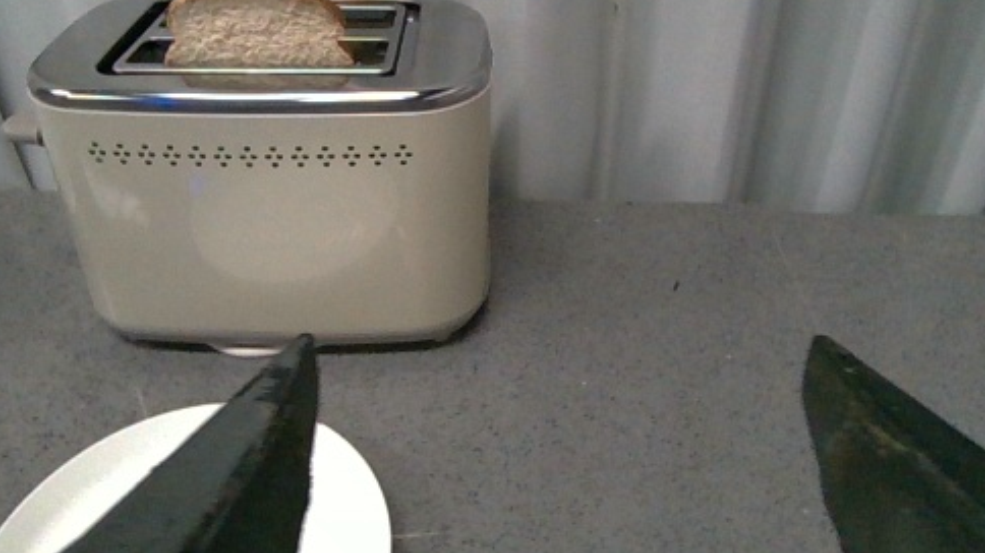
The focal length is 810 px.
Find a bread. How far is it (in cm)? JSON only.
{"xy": [230, 21], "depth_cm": 42.7}
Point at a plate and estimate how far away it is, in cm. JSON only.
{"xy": [344, 549], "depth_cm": 38.5}
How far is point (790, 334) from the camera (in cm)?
52.6
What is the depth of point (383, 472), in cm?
43.0
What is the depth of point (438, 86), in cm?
42.2
